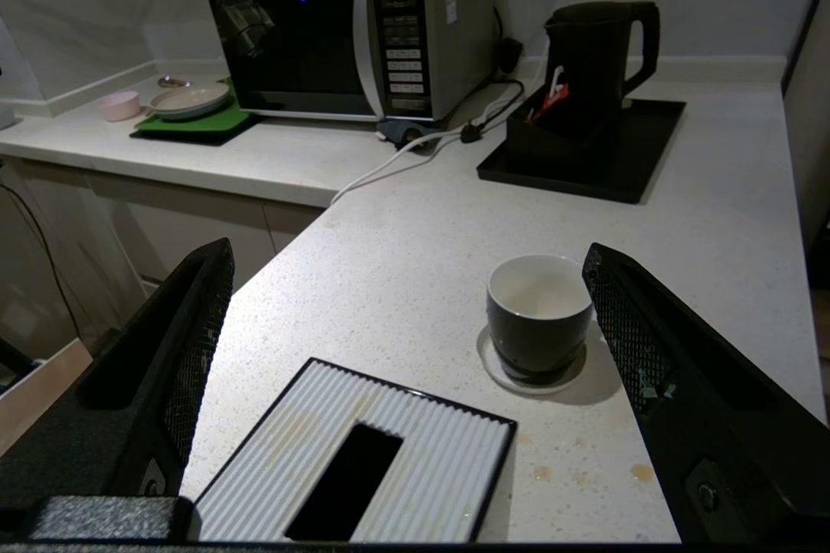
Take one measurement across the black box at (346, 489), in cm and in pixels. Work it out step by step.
Real size ≈ 2.7 cm
Opposite edges: (323, 474), (368, 504)
Apparent size = sqrt((368 - 323)^2 + (504 - 474)^2) = 54 px
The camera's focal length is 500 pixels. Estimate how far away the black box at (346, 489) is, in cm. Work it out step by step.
Depth = focal length * real size / apparent size = 500 * 2.7 / 54 = 25.0 cm
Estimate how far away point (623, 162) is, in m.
0.757
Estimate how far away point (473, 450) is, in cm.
25.5
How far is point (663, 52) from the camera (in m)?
0.999
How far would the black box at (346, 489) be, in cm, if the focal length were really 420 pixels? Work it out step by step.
Depth = focal length * real size / apparent size = 420 * 2.7 / 54 = 21.0 cm
